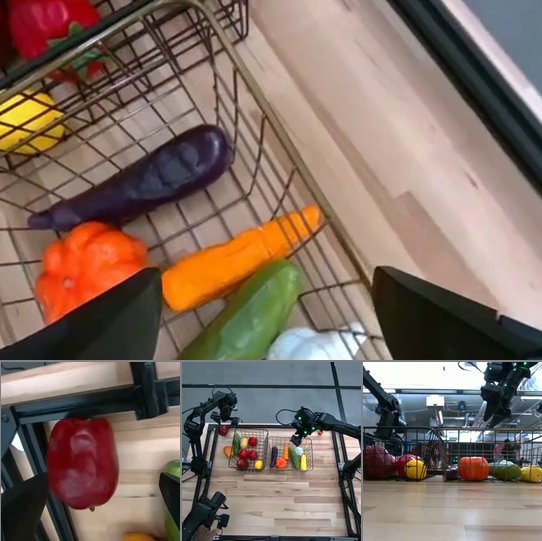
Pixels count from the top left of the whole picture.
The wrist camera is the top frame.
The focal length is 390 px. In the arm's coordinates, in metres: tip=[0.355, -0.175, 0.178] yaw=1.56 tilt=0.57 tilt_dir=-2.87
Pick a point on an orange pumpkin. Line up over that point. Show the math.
Orange pumpkin: pixel (86, 266)
Going straight down, the gripper lands at: (291, 288)
Gap right in the image ≈ -0.129 m
Gap up in the image ≈ 0.013 m
Image right, in the arm's axes = (cos(yaw), sin(yaw)) = (cos(1.56), sin(1.56)) = (0.011, 1.000)
Image up, in the arm's axes = (-sin(yaw), cos(yaw)) = (-1.000, 0.011)
Move = gap right × image right + gap up × image up = -0.129 × (0.011, 1.000) + 0.013 × (-1.000, 0.011) = (-0.014, -0.129) m
New position = tip + move = (0.355, -0.175) + (-0.014, -0.129) = (0.341, -0.304) m
Distance to move = √((-0.014)² + (-0.129)²) = 0.130 m
Lined up before the move (within 0.02 m)? 0.130 ≥ 0.02, so no
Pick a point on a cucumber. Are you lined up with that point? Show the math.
Cucumber: pixel (224, 342)
Going straight down, the gripper lands at: (291, 288)
Gap right in the image ≈ -0.044 m
Gap up in the image ≈ -0.034 m
Image right, in the arm's axes = (cos(yaw), sin(yaw)) = (cos(1.56), sin(1.56)) = (0.011, 1.000)
Image up, in the arm's axes = (-sin(yaw), cos(yaw)) = (-1.000, 0.011)
Move = gap right × image right + gap up × image up = -0.044 × (0.011, 1.000) + (-0.034) × (-1.000, 0.011) = (0.034, -0.044) m
New position = tip + move = (0.355, -0.175) + (0.034, -0.044) = (0.389, -0.219) m
Distance to move = √(0.034² + (-0.044)²) = 0.056 m
Lined up (within 0.02 m)? 0.056 ≥ 0.02, so no
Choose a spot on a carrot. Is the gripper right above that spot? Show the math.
Carrot: pixel (236, 259)
Going straight down, the gripper lands at: (291, 288)
Gap right in the image ≈ -0.037 m
Gap up in the image ≈ 0.020 m
Image right, in the arm's axes = (cos(yaw), sin(yaw)) = (cos(1.56), sin(1.56)) = (0.011, 1.000)
Image up, in the arm's axes = (-sin(yaw), cos(yaw)) = (-1.000, 0.011)
Move = gap right × image right + gap up × image up = -0.037 × (0.011, 1.000) + 0.020 × (-1.000, 0.011) = (-0.020, -0.037) m
New position = tip + move = (0.355, -0.175) + (-0.020, -0.037) = (0.335, -0.212) m
Distance to move = √((-0.020)² + (-0.037)²) = 0.042 m
Lined up (within 0.02 m)? 0.042 ≥ 0.02, so no
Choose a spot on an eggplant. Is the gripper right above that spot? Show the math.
Eggplant: pixel (140, 178)
Going straight down, the gripper lands at: (291, 288)
Gap right in the image ≈ -0.107 m
Gap up in the image ≈ 0.078 m
Image right, in the arm's axes = (cos(yaw), sin(yaw)) = (cos(1.56), sin(1.56)) = (0.011, 1.000)
Image up, in the arm's axes = (-sin(yaw), cos(yaw)) = (-1.000, 0.011)
Move = gap right × image right + gap up × image up = -0.107 × (0.011, 1.000) + 0.078 × (-1.000, 0.011) = (-0.079, -0.106) m
New position = tip + move = (0.355, -0.175) + (-0.079, -0.106) = (0.276, -0.281) m
Distance to move = √((-0.079)² + (-0.106)²) = 0.132 m
Lined up (within 0.02 m)? 0.132 ≥ 0.02, so no
